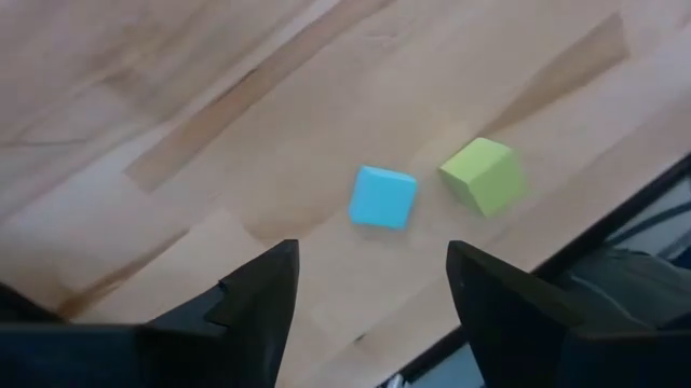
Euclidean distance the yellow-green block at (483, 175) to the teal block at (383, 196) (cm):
5.4
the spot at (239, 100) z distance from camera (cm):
16.8
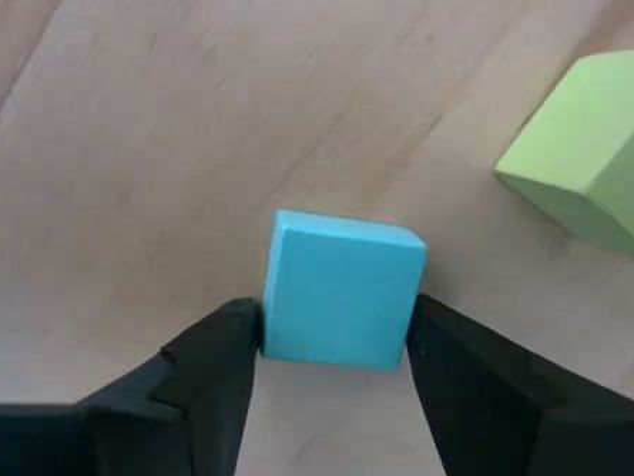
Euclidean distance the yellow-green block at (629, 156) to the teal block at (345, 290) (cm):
5.3
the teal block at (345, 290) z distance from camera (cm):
9.2
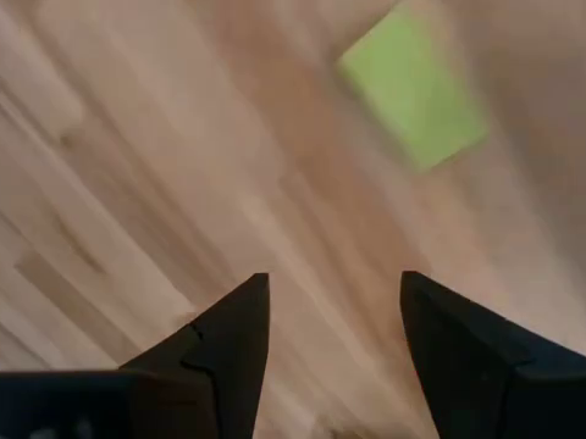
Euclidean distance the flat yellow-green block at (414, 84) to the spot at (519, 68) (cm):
4.3
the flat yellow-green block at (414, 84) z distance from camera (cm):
15.8
